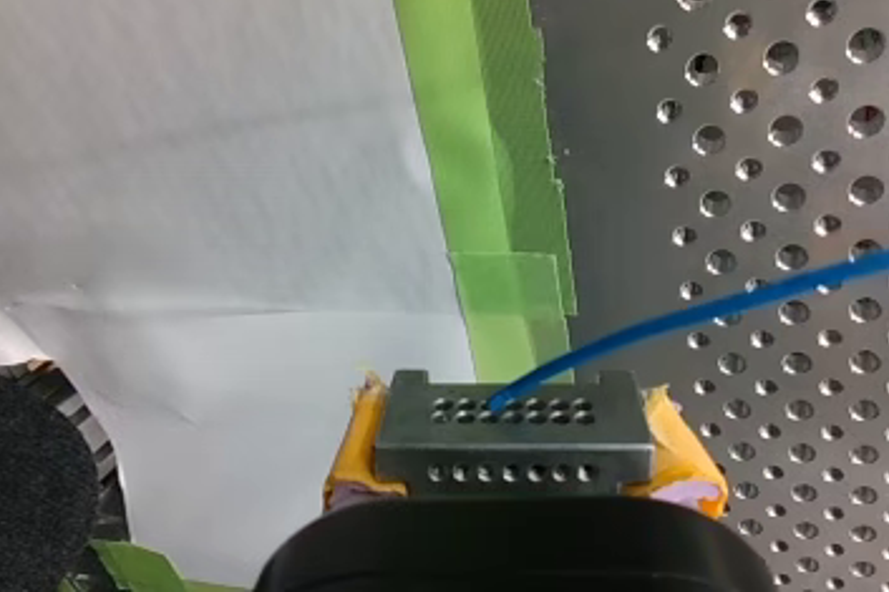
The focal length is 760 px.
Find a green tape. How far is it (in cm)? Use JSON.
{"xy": [472, 41], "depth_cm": 22.2}
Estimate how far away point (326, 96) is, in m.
0.251
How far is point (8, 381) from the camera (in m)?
0.434
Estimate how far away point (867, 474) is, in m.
0.270
